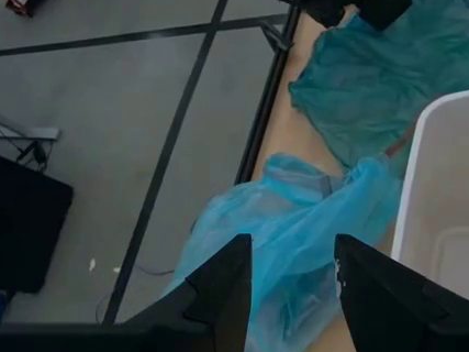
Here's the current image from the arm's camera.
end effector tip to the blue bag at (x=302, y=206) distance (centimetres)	31.5
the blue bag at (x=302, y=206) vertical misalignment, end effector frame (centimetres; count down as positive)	10.9
